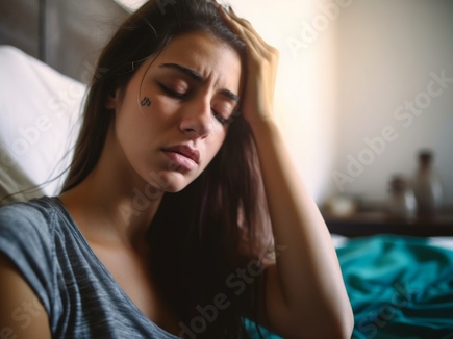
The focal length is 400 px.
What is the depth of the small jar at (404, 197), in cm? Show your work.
Opposite edges: (401, 175), (399, 217)
True size ~ 21.4 cm
Size in pixels = sqrt((401 - 399)**2 + (217 - 175)**2) = 42 px
Distance from the camera = focal length * true size / size in pixels = 400 * 21.4 / 42 = 203.8 cm
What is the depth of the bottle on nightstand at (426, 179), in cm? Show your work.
Opposite edges: (422, 149), (432, 217)
True size ~ 36.5 cm
Size in pixels = sqrt((432 - 422)**2 + (217 - 149)**2) = 69 px
Distance from the camera = focal length * true size / size in pixels = 400 * 36.5 / 69 = 211.6 cm
